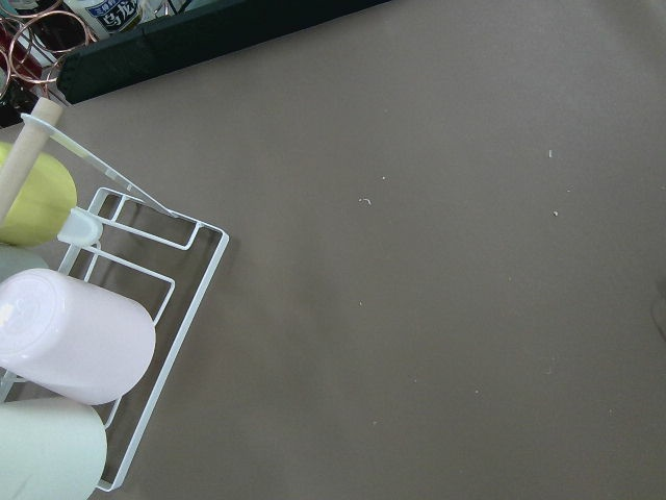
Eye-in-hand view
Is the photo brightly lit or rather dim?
Rather dim

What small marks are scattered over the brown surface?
Small pale specks and crumbs

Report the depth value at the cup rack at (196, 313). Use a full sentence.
Along the camera's viewing axis, the cup rack at (196, 313) is 0.422 m out.

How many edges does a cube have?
Twelve edges

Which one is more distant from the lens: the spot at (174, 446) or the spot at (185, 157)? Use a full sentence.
Of the spot at (174, 446) and the spot at (185, 157), the one farther from the camera is the spot at (185, 157).

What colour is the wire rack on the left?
The wire rack is white.

